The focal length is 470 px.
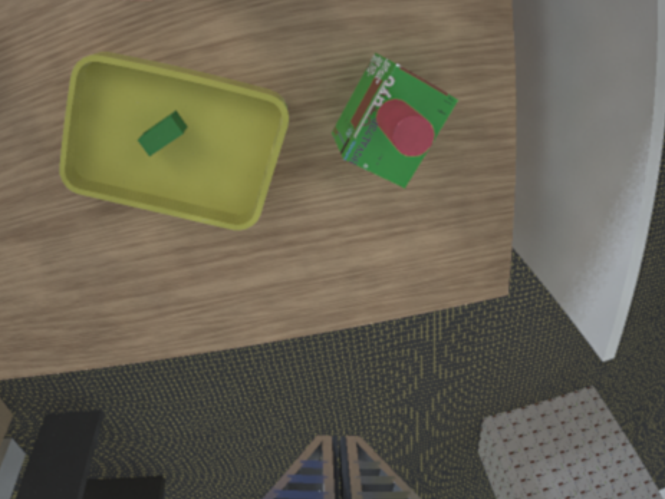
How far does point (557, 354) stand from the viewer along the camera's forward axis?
2210 millimetres

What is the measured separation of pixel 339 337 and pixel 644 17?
5.651 ft

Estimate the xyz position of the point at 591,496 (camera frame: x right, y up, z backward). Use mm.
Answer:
(1256, -1178, -1824)

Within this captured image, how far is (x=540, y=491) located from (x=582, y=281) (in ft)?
6.065

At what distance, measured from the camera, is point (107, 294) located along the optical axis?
0.619m

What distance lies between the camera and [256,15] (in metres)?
0.468

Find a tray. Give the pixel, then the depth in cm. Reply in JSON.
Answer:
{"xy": [188, 167], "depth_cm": 54.2}

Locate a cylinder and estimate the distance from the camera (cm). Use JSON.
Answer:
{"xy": [405, 128], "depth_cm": 38.3}

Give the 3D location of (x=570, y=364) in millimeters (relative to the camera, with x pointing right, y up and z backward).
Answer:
(1285, -612, -2271)

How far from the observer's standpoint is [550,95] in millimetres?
591

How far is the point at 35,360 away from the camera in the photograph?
26.16 inches

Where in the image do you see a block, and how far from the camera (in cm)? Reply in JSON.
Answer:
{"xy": [163, 134], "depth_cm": 48.7}

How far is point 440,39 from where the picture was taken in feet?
1.654

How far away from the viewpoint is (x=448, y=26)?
1.631 ft

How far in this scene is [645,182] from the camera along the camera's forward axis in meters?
0.433

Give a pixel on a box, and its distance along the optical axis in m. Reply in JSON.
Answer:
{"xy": [365, 129], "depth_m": 0.450}

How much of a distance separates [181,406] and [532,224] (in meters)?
1.854
